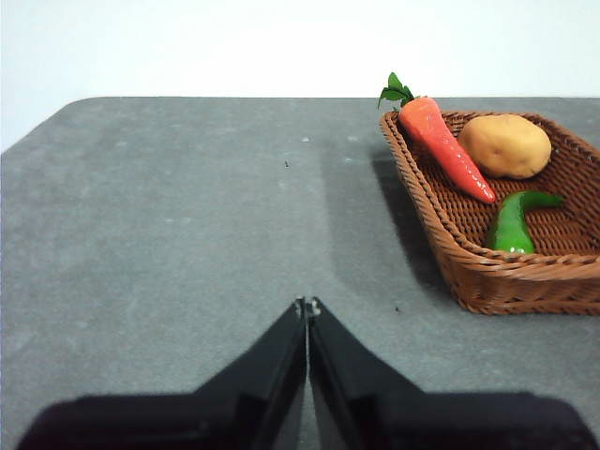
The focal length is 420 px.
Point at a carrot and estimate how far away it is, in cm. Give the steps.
Pixel: (441, 141)
Edges: (389, 77), (490, 201)
Size in pixels = sqrt((490 - 389)^2 + (201 - 77)^2) = 160 px
Actual size ≈ 17.0 cm
Depth = focal length * actual size / size in pixels = 420 * 17.0 / 160 = 44.6 cm
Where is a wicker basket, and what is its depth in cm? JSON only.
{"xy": [487, 272], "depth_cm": 24.6}
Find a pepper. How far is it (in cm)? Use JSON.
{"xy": [515, 224], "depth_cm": 31.7}
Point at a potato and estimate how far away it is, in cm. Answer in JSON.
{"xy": [505, 144], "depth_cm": 42.2}
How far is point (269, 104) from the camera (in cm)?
69.2
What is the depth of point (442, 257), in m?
0.304
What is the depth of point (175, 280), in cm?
31.8
